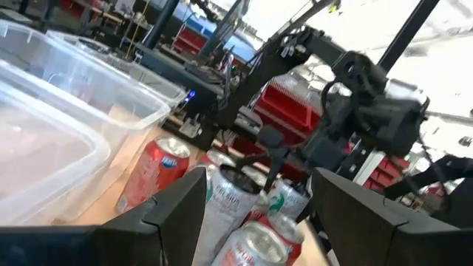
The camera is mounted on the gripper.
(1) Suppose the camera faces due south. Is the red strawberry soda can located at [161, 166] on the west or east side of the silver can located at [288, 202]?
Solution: east
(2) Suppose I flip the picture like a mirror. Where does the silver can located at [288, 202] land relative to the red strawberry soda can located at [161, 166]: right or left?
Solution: left
